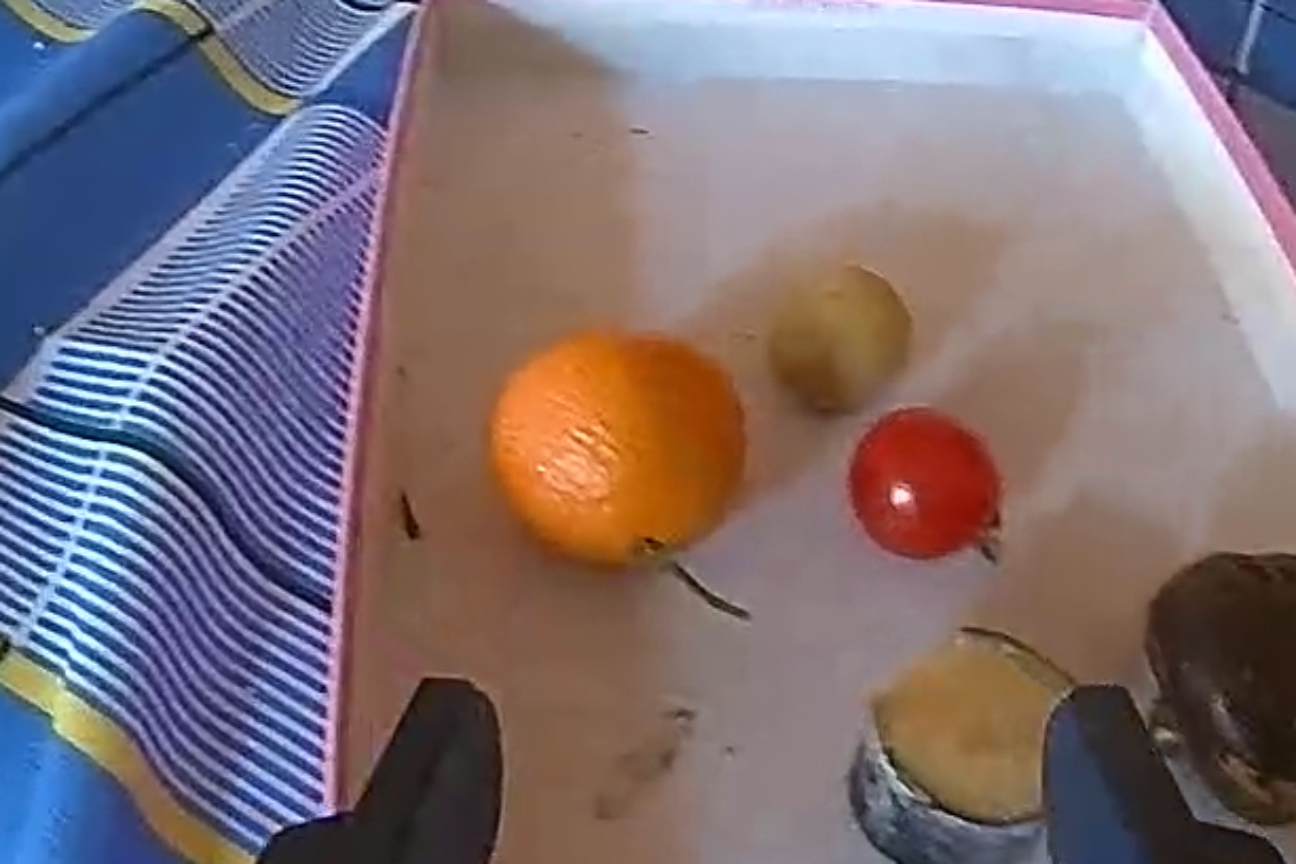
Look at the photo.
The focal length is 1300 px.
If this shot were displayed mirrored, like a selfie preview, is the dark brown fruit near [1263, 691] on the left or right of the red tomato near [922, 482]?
Left
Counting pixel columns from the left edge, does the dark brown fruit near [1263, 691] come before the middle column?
No
